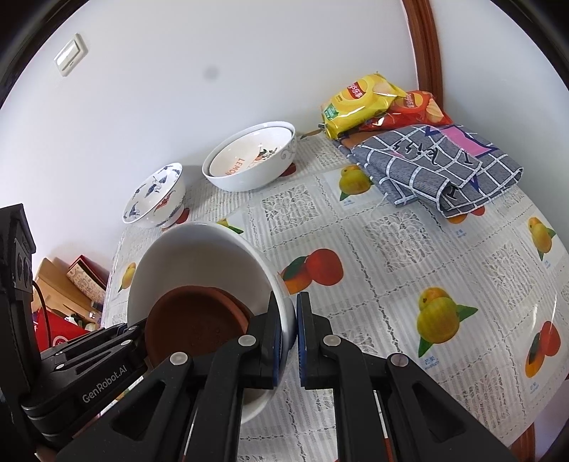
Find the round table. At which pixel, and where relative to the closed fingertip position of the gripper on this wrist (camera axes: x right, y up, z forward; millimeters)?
[427, 249], offset (172, 28, 107)

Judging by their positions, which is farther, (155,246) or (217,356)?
(155,246)

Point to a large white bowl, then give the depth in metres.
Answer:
(199, 256), 0.142 metres

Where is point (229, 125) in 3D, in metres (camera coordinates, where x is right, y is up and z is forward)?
(-0.139, 0.274, 0.449)

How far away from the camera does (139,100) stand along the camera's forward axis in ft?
1.084

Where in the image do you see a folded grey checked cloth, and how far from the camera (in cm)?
(434,164), 27.0 cm

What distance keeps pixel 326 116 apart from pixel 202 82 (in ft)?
0.922

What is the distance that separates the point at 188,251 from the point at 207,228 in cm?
3.1

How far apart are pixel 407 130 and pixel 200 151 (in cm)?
45.6

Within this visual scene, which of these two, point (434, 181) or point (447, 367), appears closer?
point (447, 367)

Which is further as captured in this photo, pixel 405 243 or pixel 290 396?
pixel 405 243

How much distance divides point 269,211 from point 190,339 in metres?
0.263

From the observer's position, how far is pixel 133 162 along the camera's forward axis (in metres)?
0.432

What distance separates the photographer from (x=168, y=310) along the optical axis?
11.8cm

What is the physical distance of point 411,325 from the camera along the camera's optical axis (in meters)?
0.195

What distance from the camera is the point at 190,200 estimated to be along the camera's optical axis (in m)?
0.474

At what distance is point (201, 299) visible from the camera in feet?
0.392

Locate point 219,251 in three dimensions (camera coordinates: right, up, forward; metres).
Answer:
(-0.044, -0.005, 0.137)

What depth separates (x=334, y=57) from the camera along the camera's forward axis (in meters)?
0.369

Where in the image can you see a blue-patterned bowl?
(157, 195)

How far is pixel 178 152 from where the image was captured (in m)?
0.460
